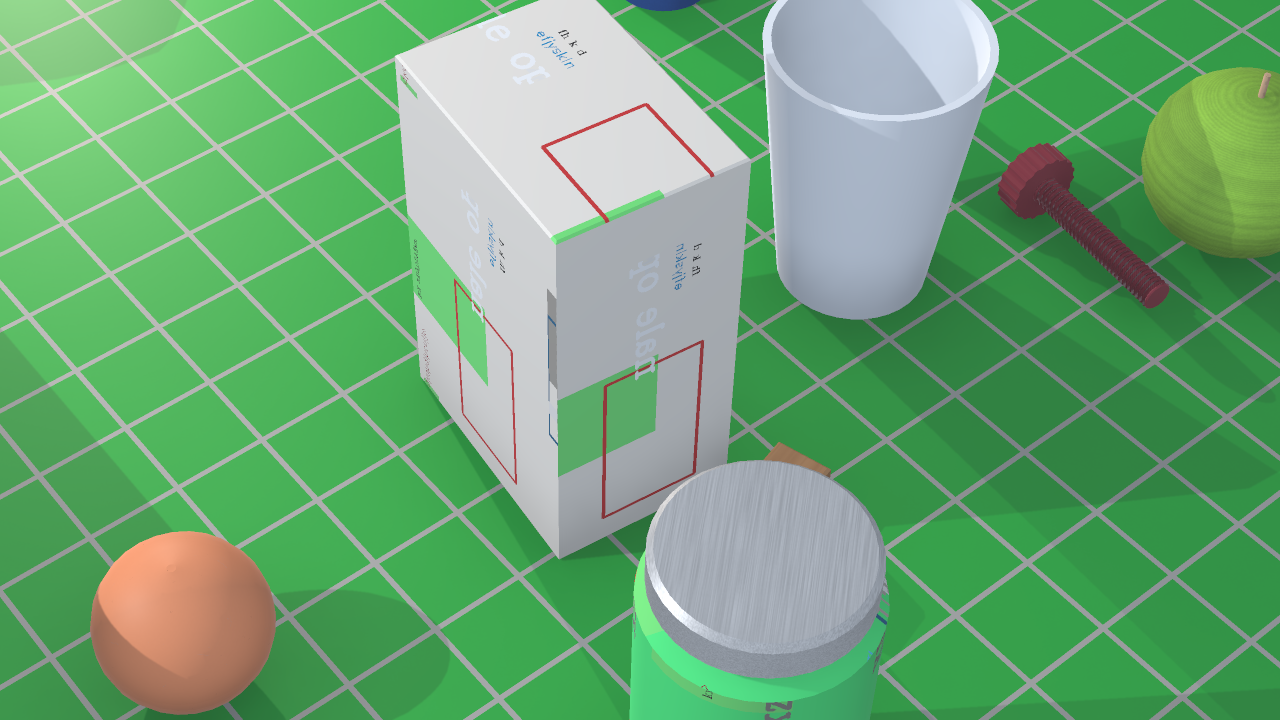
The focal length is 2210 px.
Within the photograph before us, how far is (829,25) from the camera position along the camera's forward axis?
793 mm

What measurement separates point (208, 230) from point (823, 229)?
9.36 inches

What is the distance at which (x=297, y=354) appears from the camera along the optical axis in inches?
31.60

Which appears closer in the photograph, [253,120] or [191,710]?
[191,710]

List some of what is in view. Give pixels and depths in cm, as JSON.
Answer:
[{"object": "jar", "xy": [759, 600], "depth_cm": 56.6}, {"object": "cup", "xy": [865, 166], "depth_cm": 74.9}]

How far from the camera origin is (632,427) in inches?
28.13

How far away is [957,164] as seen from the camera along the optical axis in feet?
2.52

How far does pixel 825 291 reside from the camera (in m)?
0.81

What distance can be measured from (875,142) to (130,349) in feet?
0.92

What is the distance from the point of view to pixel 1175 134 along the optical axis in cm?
81.2

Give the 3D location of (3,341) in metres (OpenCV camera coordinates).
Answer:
(-0.232, -0.007, 0.804)

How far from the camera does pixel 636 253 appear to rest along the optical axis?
25.76 inches

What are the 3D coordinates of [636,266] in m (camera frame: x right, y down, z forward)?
(-0.001, -0.028, 0.659)

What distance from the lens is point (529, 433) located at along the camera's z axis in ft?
2.35

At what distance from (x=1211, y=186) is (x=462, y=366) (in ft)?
0.92

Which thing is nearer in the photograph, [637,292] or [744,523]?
[744,523]

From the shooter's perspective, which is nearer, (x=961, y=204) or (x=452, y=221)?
(x=452, y=221)

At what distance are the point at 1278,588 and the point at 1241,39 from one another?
0.943 ft
